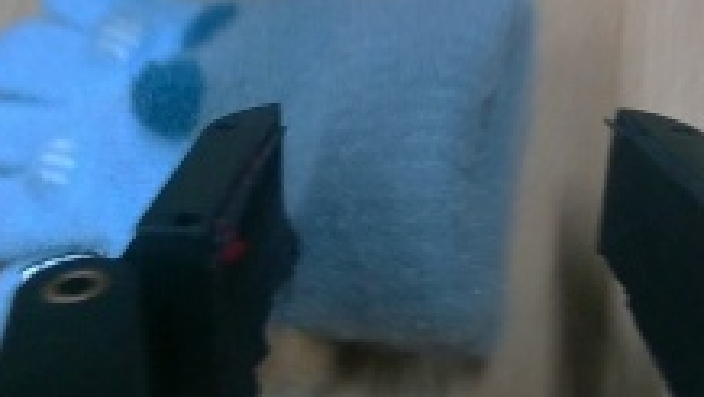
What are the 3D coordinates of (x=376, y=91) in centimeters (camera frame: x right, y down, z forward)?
(0.4, -2.0, 12.7)

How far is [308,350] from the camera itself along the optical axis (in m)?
0.131

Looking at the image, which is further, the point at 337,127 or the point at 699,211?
the point at 337,127

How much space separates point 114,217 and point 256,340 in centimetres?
6.0

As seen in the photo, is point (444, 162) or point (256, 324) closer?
point (256, 324)

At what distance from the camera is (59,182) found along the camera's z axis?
0.151 metres

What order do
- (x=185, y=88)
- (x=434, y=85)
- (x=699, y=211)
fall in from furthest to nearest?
1. (x=185, y=88)
2. (x=434, y=85)
3. (x=699, y=211)

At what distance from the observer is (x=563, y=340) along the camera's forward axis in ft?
0.383

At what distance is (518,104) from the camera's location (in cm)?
13.2

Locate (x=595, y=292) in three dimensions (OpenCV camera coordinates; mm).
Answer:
(41, 16, 118)

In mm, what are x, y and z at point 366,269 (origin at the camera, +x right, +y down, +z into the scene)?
(2, 11, 114)

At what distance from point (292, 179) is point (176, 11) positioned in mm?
66

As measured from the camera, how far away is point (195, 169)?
0.084m

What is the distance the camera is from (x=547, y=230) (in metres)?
0.124

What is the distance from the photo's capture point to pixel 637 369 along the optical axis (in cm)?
11.1

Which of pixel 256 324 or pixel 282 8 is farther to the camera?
pixel 282 8

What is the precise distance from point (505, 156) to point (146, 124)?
0.240 feet

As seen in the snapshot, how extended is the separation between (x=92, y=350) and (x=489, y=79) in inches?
3.23

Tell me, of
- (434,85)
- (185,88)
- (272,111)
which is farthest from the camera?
(185,88)

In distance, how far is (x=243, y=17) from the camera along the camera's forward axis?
0.152 metres

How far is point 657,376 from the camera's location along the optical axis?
0.110 meters

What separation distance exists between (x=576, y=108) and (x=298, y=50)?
56 millimetres
